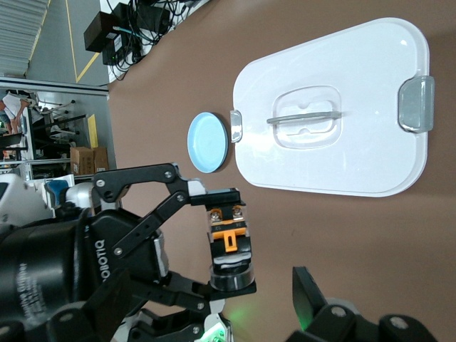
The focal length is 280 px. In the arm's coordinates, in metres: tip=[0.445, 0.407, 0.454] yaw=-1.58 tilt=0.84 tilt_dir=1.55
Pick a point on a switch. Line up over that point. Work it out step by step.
Switch: at (228, 246)
Going straight down, the gripper lands at: (417, 185)
Gap right in the image ~ -0.019 m
Gap up in the image ~ 0.002 m
Image right, in the arm's axes = (cos(yaw), sin(yaw)) = (cos(-1.58), sin(-1.58)) = (-0.009, -1.000)
Image up, in the arm's axes = (-sin(yaw), cos(yaw)) = (1.000, -0.009)
Move = gap right * image right + gap up * image up = -0.019 * (-0.009, -1.000) + 0.002 * (1.000, -0.009) = (0.002, 0.019) m
Target = tip + move = (0.445, 0.407) + (0.002, 0.019) = (0.447, 0.426) m
Length of the move = sqrt(0.002**2 + 0.019**2) = 0.019 m
Already lined up (within 0.02 m)? 0.019 < 0.02, so yes
